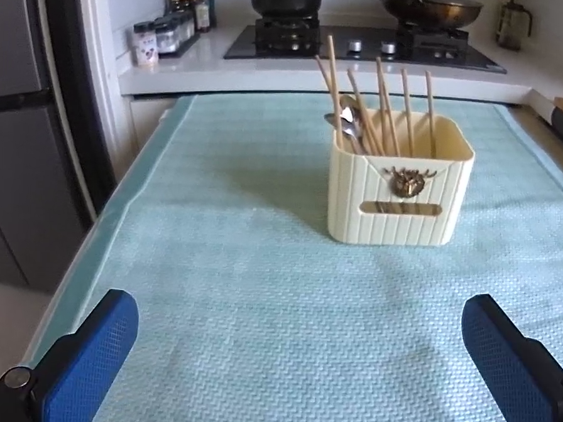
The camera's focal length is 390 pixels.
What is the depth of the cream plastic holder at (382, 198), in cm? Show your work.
Actual size ≈ 15.9 cm
Opposite edges: (329, 177), (468, 180)
Size in the image = sqrt((468 - 329)^2 + (180 - 177)^2) = 139 px
Distance from the camera = focal length * actual size / size in the image = 390 * 15.9 / 139 = 44.6 cm
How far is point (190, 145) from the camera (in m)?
0.682
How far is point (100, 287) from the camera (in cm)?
40.0
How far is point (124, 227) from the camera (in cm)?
48.4
